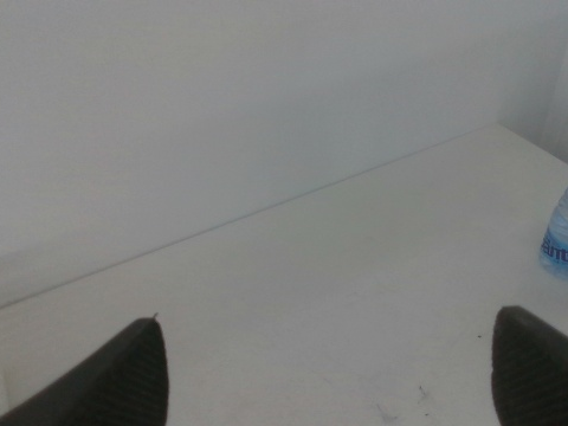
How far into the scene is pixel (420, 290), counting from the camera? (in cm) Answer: Approximately 66.3 cm.
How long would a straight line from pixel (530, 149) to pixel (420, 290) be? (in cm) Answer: Approximately 37.7 cm.
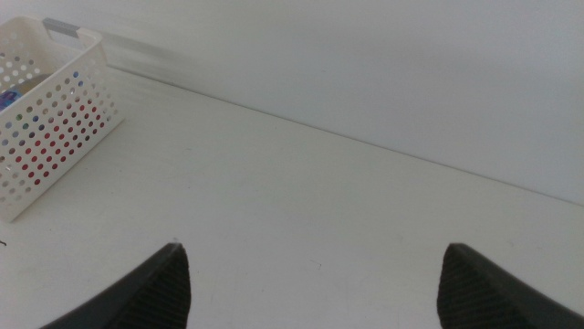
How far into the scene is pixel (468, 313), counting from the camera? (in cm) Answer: Approximately 10.0 cm.
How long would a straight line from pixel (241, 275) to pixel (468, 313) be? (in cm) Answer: Approximately 40.5 cm.
